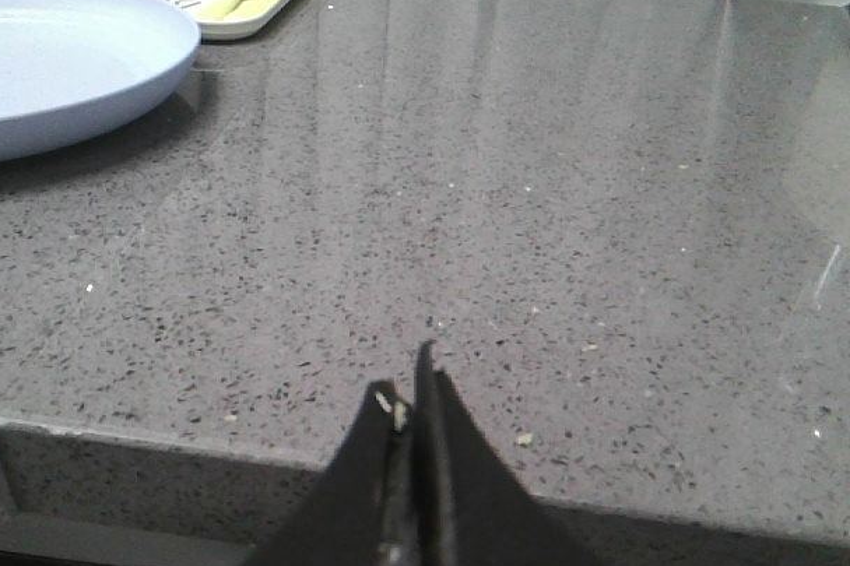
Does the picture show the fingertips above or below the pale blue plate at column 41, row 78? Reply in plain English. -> The fingertips appear below the pale blue plate at column 41, row 78 in the picture.
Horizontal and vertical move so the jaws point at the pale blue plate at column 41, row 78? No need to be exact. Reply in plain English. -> 8 inches to the left and 1 inch up, then it's aligned.
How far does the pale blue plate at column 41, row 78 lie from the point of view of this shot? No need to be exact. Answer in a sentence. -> That's 14 inches.
